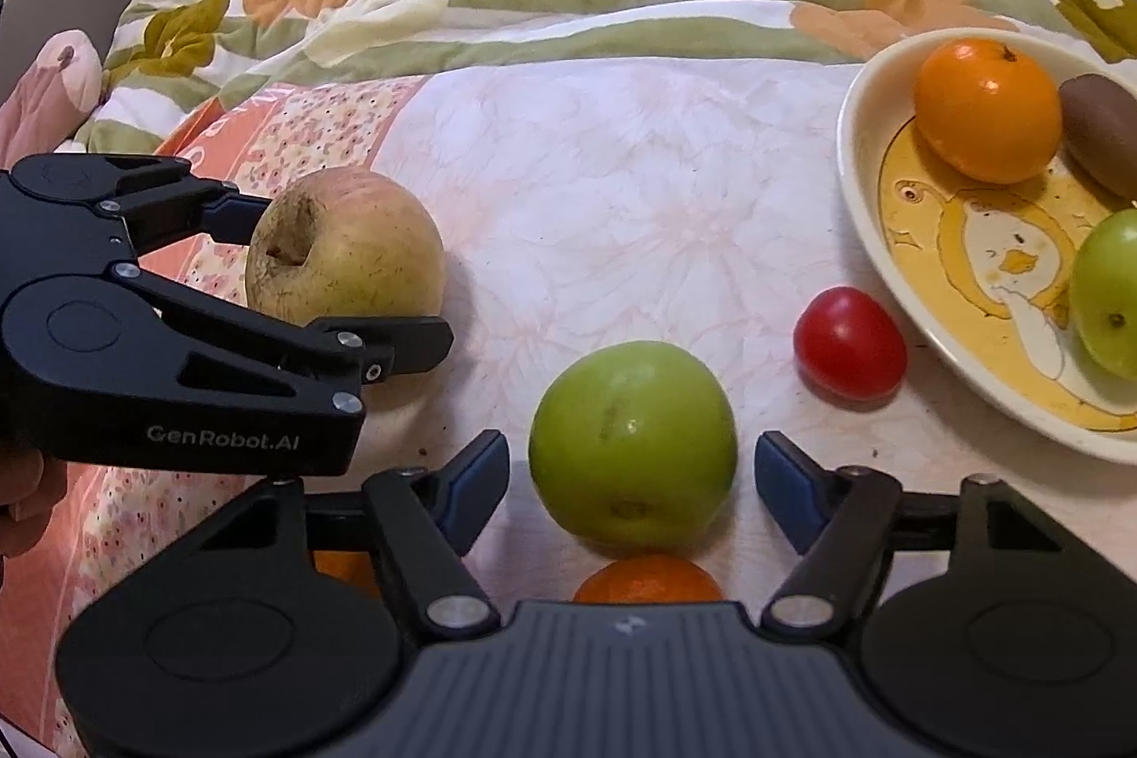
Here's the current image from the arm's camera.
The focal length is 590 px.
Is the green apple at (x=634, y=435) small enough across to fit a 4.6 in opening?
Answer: yes
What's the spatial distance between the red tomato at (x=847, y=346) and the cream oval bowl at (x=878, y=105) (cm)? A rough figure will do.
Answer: Somewhere around 10 cm.
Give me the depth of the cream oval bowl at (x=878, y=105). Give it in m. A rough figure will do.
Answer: I'd say 0.20 m.
